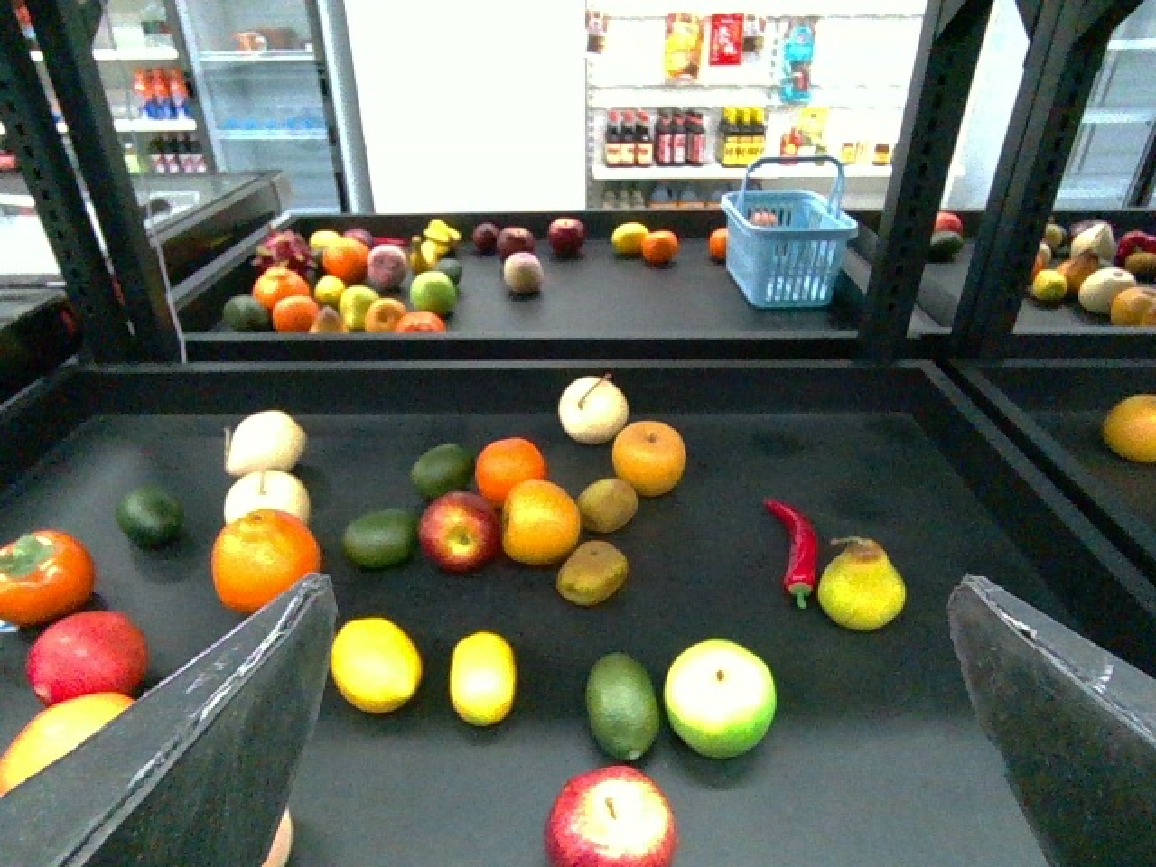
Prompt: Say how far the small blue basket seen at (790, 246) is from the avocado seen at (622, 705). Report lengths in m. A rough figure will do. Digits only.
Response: 1.11

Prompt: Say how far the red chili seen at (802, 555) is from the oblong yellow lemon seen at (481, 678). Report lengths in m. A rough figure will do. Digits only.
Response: 0.35

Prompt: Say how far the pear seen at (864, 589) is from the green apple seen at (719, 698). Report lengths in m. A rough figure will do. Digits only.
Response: 0.20

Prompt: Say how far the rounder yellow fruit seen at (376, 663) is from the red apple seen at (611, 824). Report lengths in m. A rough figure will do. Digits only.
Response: 0.23

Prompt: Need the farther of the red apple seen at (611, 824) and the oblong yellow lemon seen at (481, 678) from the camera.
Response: oblong yellow lemon

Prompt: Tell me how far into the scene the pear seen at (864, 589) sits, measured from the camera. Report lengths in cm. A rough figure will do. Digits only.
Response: 64

